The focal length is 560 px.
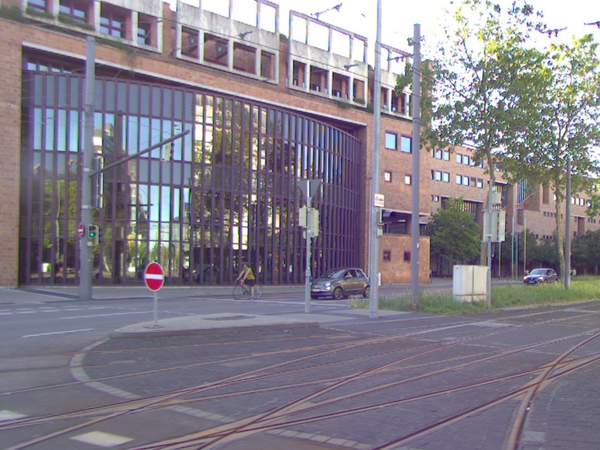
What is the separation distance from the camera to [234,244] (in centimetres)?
3694

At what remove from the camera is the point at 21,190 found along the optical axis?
3420cm

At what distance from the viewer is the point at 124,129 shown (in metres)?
35.1

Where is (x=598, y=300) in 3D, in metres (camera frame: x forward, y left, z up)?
(18.89, -10.88, -2.63)

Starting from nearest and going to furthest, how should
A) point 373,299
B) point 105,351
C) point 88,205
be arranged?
point 105,351 < point 373,299 < point 88,205

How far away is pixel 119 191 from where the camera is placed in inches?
1366

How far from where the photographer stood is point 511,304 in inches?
689

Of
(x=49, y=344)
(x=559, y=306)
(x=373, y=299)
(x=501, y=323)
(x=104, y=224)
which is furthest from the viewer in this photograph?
(x=104, y=224)

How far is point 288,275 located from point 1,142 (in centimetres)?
1776

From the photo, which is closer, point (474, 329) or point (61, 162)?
point (474, 329)

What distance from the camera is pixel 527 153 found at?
3174 cm

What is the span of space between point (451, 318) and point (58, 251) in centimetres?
2667

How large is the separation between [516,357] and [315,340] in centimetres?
369

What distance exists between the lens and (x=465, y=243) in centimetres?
6245

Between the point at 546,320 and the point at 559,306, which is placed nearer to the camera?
the point at 546,320

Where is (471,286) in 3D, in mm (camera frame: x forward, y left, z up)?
(20820, -6644, -2250)

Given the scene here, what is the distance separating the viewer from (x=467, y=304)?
17349 mm

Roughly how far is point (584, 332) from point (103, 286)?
27.8 metres

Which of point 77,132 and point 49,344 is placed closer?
point 49,344

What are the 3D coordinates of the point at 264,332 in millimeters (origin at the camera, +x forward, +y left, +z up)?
(11155, 663, -2024)

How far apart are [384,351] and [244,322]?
15.7ft

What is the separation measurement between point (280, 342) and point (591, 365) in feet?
16.5

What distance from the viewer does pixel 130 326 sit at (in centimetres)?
1185
